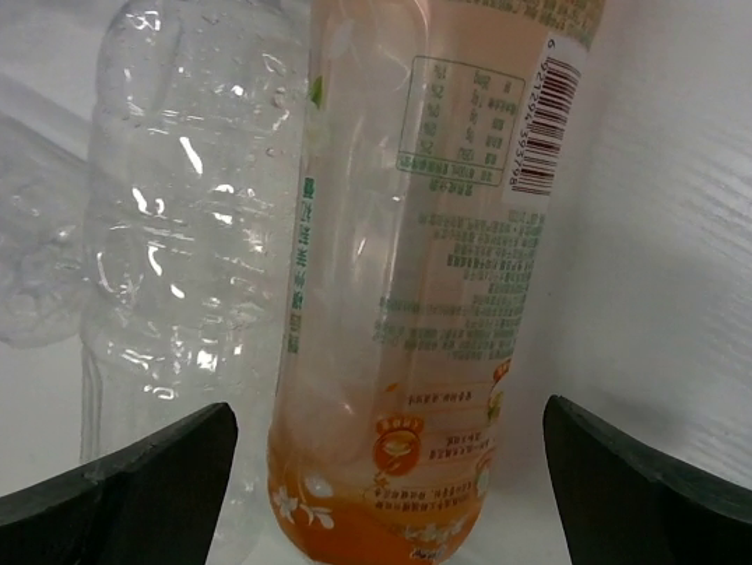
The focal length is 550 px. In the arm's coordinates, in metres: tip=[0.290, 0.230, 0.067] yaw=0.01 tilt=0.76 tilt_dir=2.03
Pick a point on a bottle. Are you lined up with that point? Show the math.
Bottle: at (440, 98)
Spot straight below the gripper: (388, 411)
Gap right in the picture ≈ 0.024 m
Gap up in the picture ≈ 0.072 m
Picture right, in the arm's axes = (cos(yaw), sin(yaw)) = (cos(0.01), sin(0.01)) = (1.000, 0.010)
Picture up, in the arm's axes = (-sin(yaw), cos(yaw)) = (-0.010, 1.000)
Move = gap right × picture right + gap up × picture up = 0.024 × (1.000, 0.010) + 0.072 × (-0.010, 1.000) = (0.023, 0.072) m
New position = tip + move = (0.290, 0.230) + (0.023, 0.072) = (0.313, 0.302) m
Length of the move = √(0.023² + 0.072²) = 0.076 m
Lined up (within 0.02 m)? 0.076 ≥ 0.02, so no
